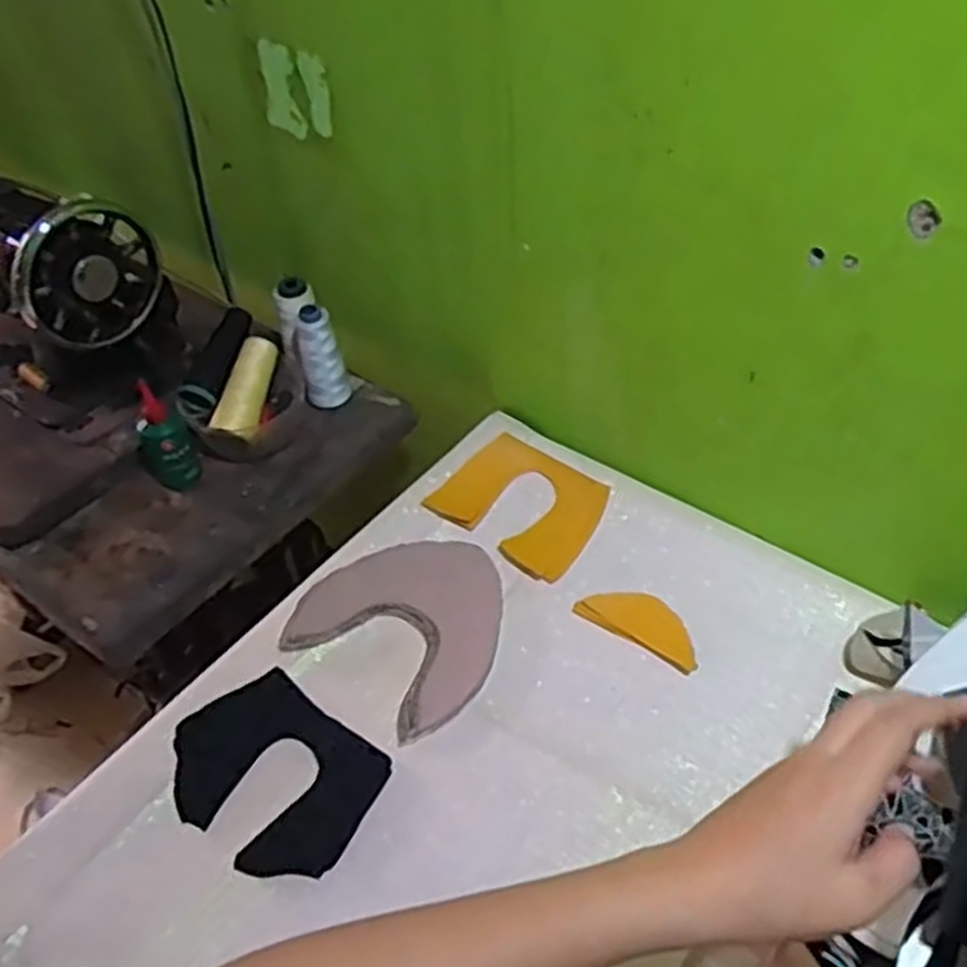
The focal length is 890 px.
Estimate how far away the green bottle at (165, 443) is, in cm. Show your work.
Edges: (143, 379), (182, 491)
Real size ≈ 11.4 cm
Size in pixels = sqrt((182 - 143)^2 + (491 - 379)^2) = 119 px
Distance from the camera = focal length * real size / size in pixels = 890 * 11.4 / 119 = 85.3 cm
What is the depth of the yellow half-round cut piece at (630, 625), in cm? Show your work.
Edges: (576, 602), (696, 668)
Real size ≈ 11.7 cm
Size in pixels = sqrt((696 - 576)^2 + (668 - 602)^2) = 137 px
Distance from the camera = focal length * real size / size in pixels = 890 * 11.7 / 137 = 76.0 cm
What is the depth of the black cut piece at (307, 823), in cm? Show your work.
Edges: (179, 723), (342, 855)
Real size ≈ 15.9 cm
Size in pixels = sqrt((342 - 179)^2 + (855 - 723)^2) = 210 px
Distance from the camera = focal length * real size / size in pixels = 890 * 15.9 / 210 = 67.4 cm
